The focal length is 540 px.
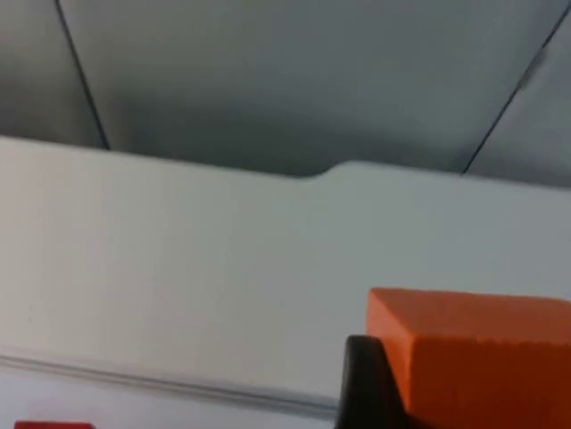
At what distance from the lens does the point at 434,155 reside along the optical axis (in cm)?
56.7

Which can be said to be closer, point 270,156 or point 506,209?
point 506,209

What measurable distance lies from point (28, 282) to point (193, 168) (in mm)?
183

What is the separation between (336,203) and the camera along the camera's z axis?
53.6 centimetres

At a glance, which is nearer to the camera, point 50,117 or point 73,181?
point 73,181

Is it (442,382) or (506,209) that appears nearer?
(442,382)

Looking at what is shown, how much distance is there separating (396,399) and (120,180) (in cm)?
48.1

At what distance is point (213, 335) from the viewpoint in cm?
46.0

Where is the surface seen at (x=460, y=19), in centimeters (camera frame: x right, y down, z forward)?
(13.5, -16.1, 41.9)

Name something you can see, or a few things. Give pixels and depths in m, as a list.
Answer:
- orange cube [473, 358]: 0.093 m

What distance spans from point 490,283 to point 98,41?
41.8 cm

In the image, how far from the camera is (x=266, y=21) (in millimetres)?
446

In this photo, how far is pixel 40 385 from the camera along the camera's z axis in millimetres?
428

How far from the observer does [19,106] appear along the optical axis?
59.2cm

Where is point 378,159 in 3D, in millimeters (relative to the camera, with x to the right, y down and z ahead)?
(101, -76, 585)

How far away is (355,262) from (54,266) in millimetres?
269

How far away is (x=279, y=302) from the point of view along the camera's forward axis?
1.575 ft

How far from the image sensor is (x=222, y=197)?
529mm
